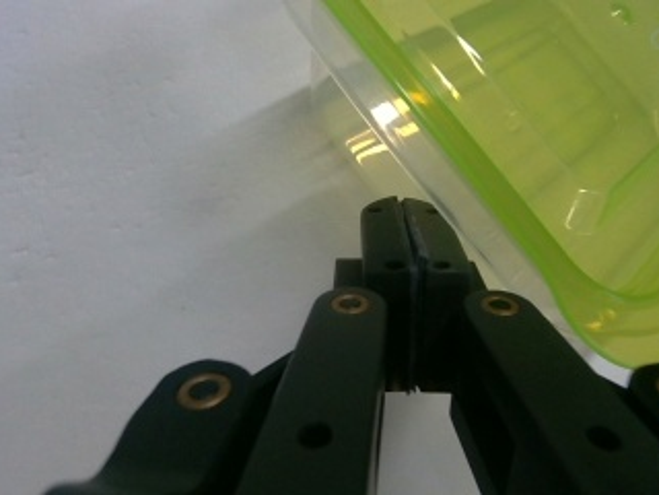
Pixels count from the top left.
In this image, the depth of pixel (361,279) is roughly 8.5 centimeters.
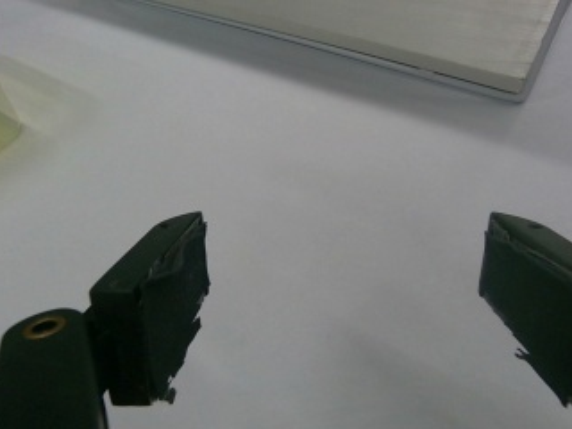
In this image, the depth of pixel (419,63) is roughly 23.6 centimeters.
